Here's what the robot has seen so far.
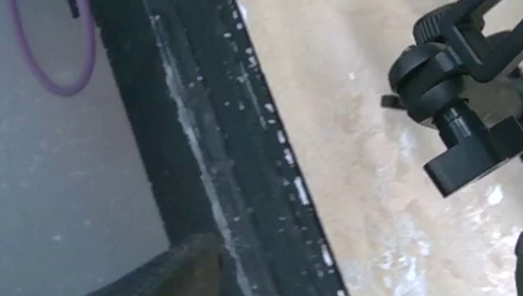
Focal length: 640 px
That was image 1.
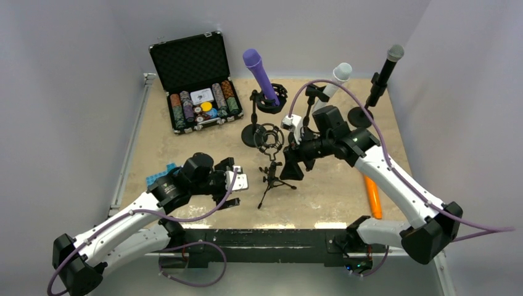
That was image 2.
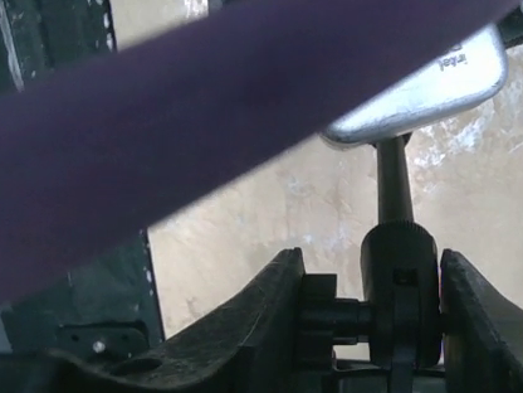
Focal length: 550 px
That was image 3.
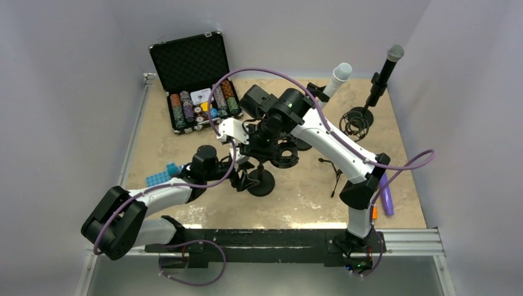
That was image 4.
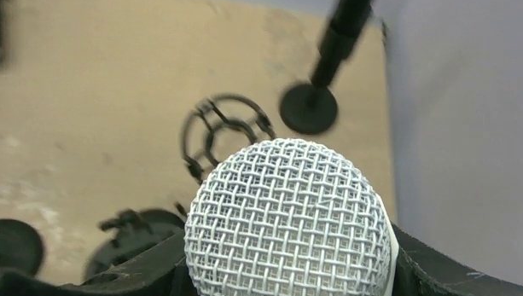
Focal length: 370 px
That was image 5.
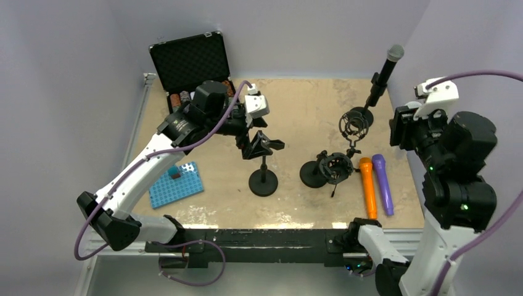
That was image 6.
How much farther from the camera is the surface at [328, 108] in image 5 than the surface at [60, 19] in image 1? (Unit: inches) 6.2
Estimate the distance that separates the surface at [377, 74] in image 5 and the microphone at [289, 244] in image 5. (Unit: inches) 27.8
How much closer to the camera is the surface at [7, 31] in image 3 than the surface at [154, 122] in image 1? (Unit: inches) 3.0
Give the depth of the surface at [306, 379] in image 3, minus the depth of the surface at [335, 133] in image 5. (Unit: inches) -20.6
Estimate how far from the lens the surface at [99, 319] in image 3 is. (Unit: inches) 19.1
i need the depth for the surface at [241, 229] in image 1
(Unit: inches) 16.6
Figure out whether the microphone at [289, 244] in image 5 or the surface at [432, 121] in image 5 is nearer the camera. microphone at [289, 244] in image 5
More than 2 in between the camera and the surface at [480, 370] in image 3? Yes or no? Yes
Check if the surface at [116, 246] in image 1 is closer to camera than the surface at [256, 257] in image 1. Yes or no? No
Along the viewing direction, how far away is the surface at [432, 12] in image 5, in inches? 25.1
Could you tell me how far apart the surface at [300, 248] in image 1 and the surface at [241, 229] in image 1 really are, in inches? 1.7
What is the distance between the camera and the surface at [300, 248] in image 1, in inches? 15.7
